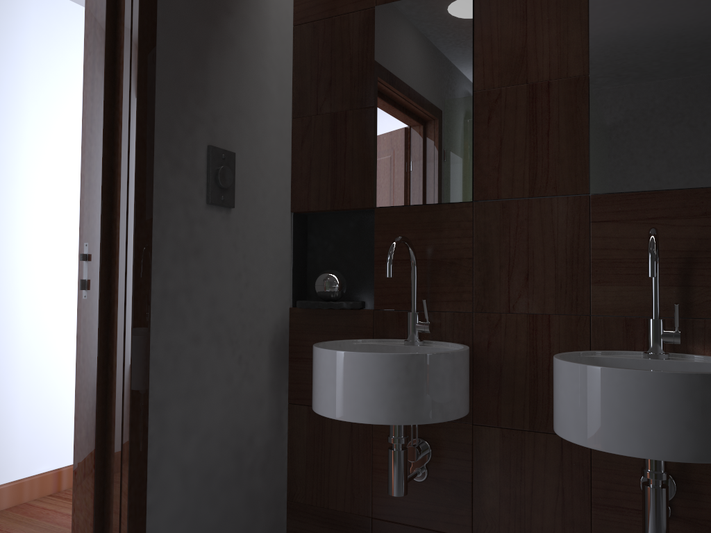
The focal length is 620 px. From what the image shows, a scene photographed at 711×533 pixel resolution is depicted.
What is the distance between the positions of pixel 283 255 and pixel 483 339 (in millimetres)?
706

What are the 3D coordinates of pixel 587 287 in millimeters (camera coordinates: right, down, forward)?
(609, 56, 1614)

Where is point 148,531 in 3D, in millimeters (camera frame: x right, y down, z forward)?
(-506, 650, 1508)

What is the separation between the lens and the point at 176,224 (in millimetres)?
1599

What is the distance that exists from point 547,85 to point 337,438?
122cm

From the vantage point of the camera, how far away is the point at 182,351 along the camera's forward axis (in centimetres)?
162

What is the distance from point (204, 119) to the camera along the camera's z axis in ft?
5.56

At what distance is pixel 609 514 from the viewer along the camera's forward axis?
157cm

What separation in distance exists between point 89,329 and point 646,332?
1374 millimetres

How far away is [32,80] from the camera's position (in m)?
2.95

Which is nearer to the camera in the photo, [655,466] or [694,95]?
[655,466]

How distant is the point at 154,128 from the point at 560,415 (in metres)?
1.17

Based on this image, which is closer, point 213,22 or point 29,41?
point 213,22

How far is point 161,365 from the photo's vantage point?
1.55 metres

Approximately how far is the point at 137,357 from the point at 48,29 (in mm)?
2300

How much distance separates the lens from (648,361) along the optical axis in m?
1.47

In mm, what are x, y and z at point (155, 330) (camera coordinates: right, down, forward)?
(-497, 160, 1533)

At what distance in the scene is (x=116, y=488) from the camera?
146 cm

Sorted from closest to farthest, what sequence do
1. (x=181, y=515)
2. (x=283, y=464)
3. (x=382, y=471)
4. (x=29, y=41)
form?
(x=181, y=515)
(x=382, y=471)
(x=283, y=464)
(x=29, y=41)

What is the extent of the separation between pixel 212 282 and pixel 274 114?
0.62m

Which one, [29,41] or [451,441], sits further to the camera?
[29,41]

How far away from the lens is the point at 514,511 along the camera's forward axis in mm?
1682

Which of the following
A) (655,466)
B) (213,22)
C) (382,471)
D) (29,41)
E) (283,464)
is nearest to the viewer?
(655,466)
